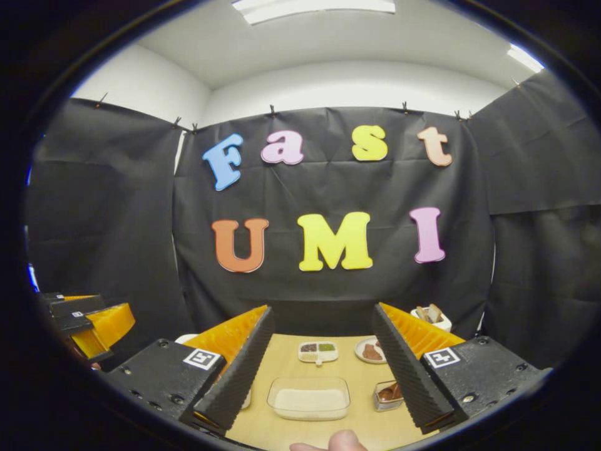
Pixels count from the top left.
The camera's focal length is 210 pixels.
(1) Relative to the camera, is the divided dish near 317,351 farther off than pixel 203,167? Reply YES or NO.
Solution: NO
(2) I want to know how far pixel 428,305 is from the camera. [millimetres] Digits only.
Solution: 819
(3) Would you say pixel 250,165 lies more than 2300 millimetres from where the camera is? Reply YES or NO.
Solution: NO
